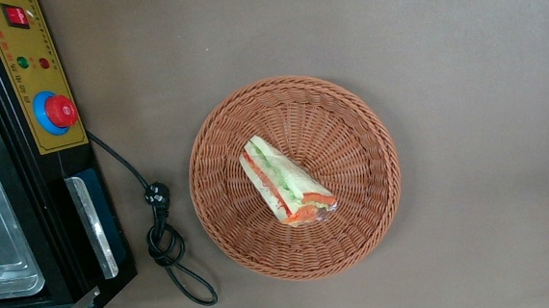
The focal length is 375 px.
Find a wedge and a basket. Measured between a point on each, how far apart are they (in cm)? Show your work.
Wedge: at (287, 181), depth ~ 46.4 cm
Basket: at (359, 224), depth ~ 55.5 cm
Difference across the image ~ 11.8 cm
Depth difference = 55.5 - 46.4 = 9.1 cm
Distance = sqrt(difference across the image**2 + depth difference**2) = sqrt(11.8**2 + 9.1**2) = 14.9 cm
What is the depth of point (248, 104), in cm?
50.0
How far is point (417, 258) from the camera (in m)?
0.59
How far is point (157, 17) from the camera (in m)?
0.51
